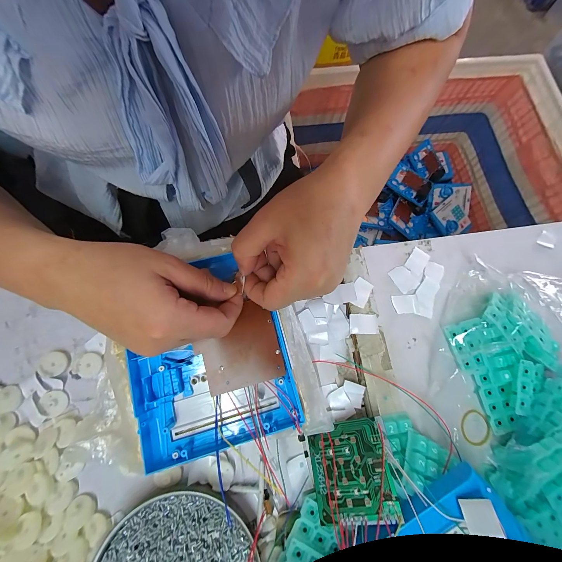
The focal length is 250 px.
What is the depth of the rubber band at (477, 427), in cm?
24.9
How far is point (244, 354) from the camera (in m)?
0.22
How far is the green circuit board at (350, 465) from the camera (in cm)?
21.9
